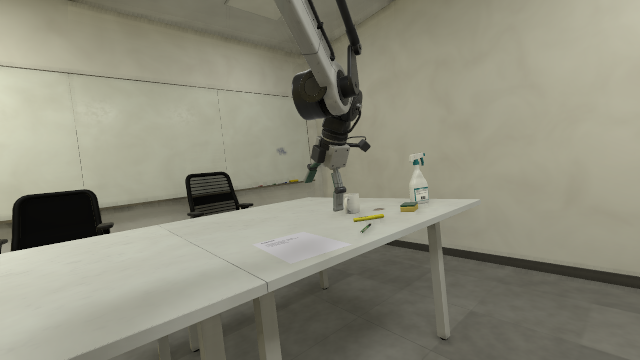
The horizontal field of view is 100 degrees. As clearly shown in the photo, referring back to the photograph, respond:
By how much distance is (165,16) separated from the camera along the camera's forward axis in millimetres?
2720

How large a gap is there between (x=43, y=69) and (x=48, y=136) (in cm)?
56.1

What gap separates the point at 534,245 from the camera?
215.2 cm

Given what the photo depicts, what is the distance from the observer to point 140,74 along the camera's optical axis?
8.760 feet

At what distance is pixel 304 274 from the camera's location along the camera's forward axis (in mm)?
662

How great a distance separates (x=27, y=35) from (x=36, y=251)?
6.745ft

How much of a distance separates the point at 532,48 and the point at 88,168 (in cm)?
377.2

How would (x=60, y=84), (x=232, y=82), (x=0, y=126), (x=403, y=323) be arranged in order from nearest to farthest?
(x=403, y=323), (x=0, y=126), (x=60, y=84), (x=232, y=82)

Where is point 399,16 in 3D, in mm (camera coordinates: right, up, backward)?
(838, 1724, -2840)

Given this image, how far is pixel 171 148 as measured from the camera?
2800 mm

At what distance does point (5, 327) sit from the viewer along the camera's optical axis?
1.687 ft

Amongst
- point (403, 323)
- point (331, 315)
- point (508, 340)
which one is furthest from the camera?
point (331, 315)

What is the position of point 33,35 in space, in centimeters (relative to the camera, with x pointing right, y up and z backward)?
(-235.1, 118.6, -221.0)

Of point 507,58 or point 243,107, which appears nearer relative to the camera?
point 507,58

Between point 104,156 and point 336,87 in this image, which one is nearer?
point 336,87

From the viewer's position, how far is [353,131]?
3507mm

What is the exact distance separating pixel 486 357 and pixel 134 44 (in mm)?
3678

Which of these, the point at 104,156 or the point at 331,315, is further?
the point at 104,156

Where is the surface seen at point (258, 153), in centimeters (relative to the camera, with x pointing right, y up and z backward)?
(-78.2, 33.7, -342.4)

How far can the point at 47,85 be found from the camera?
7.338ft

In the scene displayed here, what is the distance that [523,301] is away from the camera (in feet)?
5.717

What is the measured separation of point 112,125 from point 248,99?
1.439 metres

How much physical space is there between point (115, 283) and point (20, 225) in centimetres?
196.1
